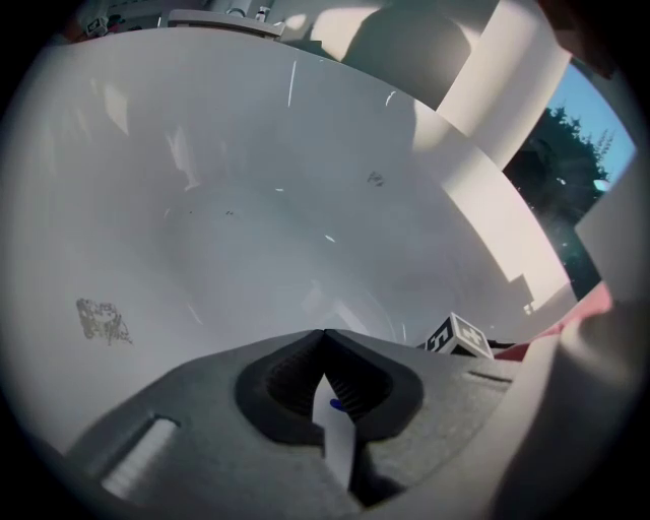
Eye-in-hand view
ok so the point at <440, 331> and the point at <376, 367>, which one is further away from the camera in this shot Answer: The point at <440, 331> is farther.
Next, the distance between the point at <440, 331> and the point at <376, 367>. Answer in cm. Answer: About 17.9 centimeters, straight-line.
